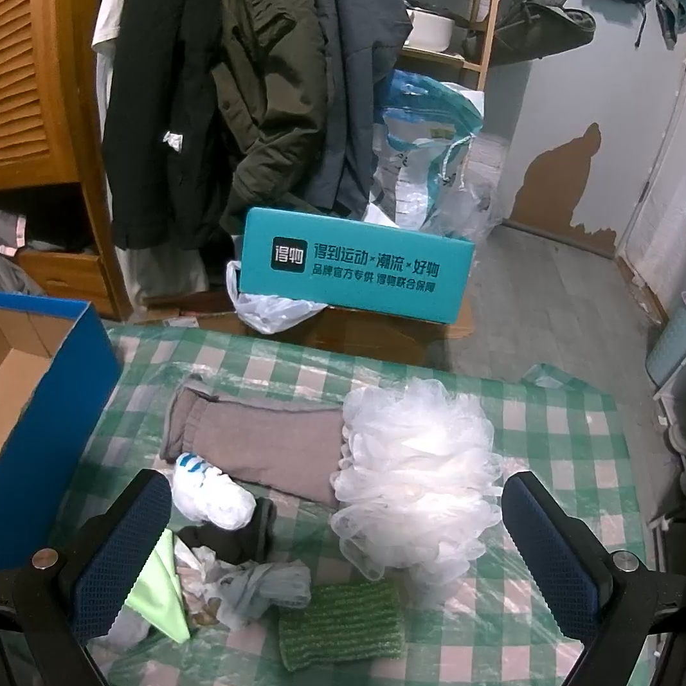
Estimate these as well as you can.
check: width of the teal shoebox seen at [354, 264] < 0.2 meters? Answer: Yes.
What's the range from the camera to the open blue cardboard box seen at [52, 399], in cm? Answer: 29.8
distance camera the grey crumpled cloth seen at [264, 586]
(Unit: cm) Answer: 26.8
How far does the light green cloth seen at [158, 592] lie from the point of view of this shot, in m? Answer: 0.250
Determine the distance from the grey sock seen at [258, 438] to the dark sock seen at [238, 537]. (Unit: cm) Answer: 9.6
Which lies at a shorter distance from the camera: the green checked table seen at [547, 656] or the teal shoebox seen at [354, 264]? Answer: green checked table
